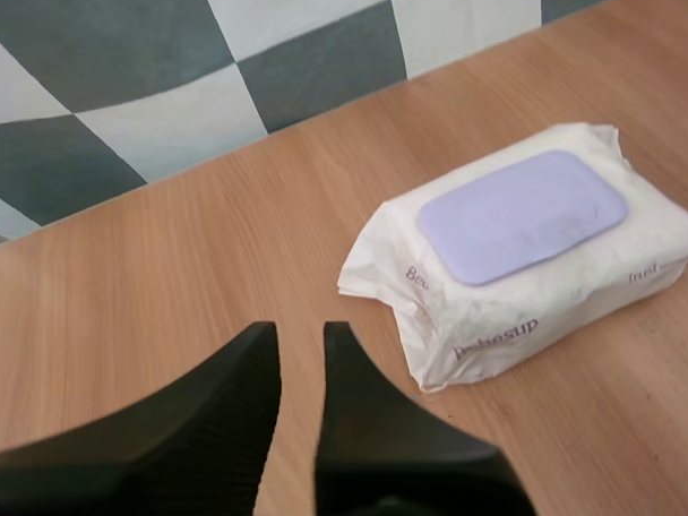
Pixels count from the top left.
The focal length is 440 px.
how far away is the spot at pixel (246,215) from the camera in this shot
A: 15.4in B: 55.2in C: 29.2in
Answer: A: 15.4in
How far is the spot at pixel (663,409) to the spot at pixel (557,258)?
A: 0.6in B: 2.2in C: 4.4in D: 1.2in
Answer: C: 4.4in
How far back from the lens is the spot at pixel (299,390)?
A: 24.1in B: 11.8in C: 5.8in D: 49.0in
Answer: B: 11.8in
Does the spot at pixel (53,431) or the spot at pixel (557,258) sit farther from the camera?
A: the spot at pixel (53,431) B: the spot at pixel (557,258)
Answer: A: the spot at pixel (53,431)
